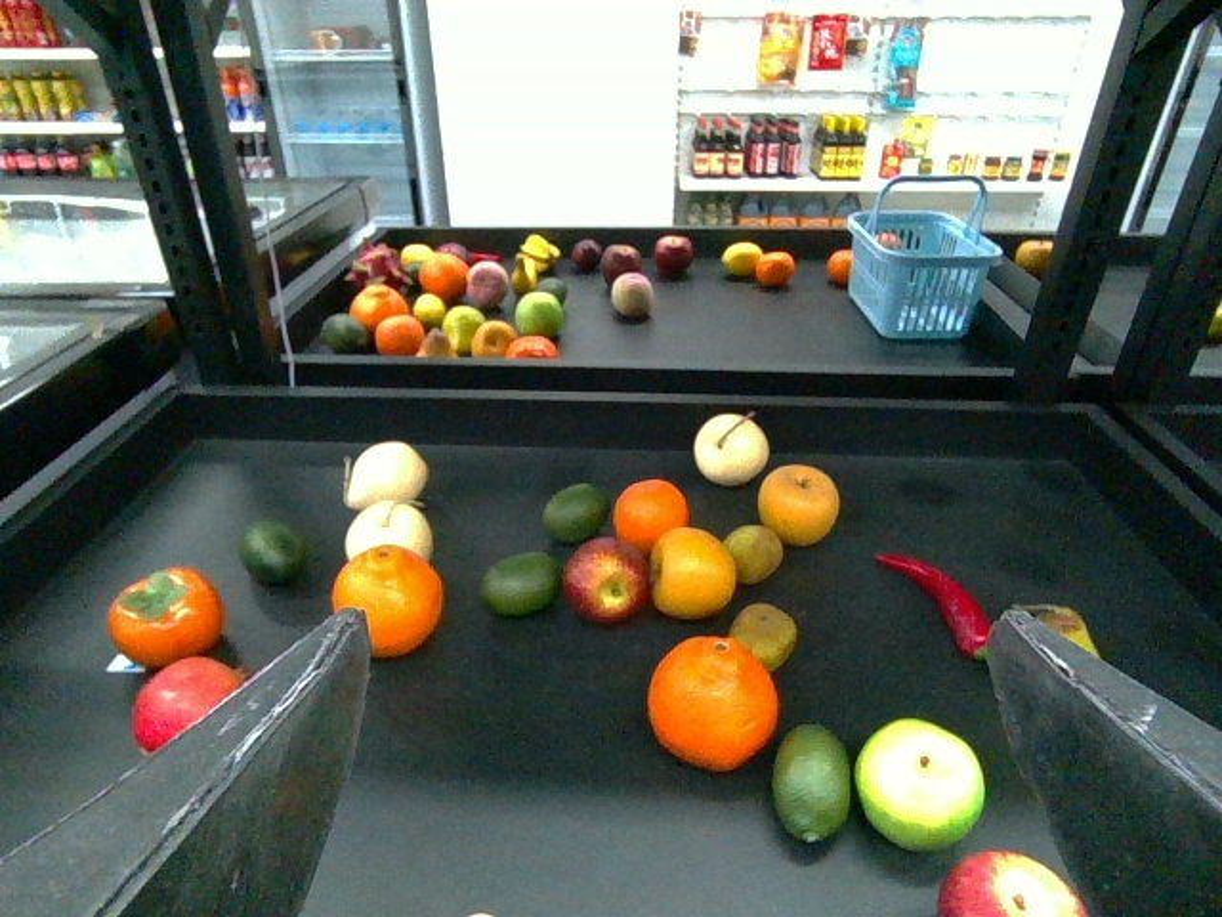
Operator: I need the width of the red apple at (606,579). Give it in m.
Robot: 0.076 m
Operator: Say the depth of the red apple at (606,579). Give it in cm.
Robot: 68.0 cm
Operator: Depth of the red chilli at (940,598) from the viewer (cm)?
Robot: 71.5 cm
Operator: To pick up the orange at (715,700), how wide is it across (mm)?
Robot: 98 mm
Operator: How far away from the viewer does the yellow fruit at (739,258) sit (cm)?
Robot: 158.2 cm
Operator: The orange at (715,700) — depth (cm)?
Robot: 54.5 cm
